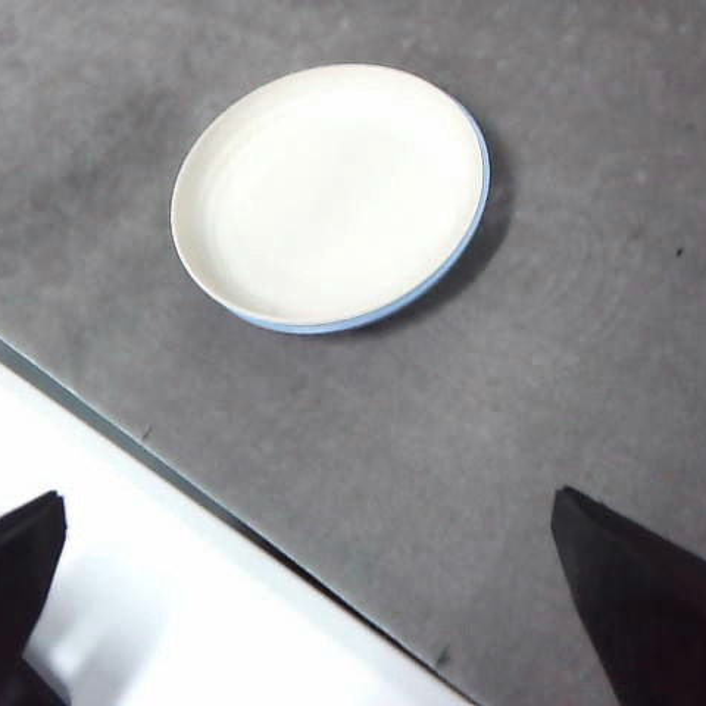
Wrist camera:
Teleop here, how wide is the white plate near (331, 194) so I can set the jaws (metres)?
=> About 0.197 m.
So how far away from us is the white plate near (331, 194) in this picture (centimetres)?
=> About 44.8 cm.
